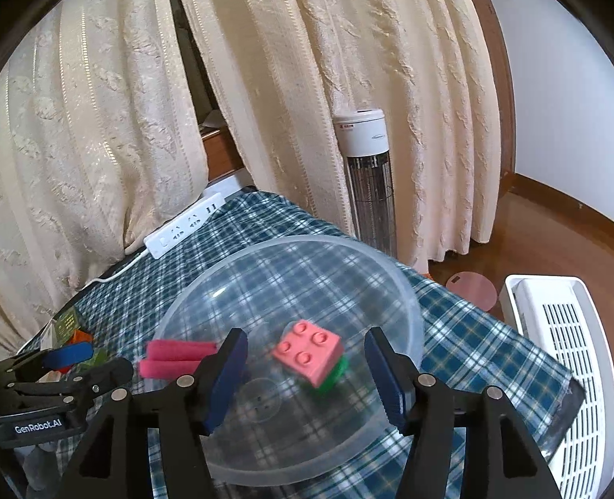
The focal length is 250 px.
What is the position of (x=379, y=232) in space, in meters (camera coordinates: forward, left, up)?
(0.657, -0.200, 0.049)

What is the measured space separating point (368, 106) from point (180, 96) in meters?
0.539

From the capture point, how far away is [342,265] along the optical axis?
0.249m

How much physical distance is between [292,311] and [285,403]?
88mm

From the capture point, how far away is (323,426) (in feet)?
0.418

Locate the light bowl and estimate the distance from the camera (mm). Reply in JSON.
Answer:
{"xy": [290, 243], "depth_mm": 260}

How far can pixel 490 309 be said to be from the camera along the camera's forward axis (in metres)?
0.863

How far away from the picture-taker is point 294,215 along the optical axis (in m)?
0.379

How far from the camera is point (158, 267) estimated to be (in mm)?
381

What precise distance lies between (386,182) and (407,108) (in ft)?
0.862

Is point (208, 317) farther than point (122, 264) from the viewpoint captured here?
No

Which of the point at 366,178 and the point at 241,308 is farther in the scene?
the point at 366,178

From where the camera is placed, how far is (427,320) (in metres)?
0.168

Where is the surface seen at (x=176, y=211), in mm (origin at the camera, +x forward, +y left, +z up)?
(418, 250, 76)

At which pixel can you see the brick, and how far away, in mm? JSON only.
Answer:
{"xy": [308, 352], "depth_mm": 132}

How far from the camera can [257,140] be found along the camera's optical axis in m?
0.518

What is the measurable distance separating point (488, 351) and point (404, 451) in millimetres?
91

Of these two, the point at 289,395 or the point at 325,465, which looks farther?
the point at 289,395

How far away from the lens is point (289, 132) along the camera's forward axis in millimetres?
475
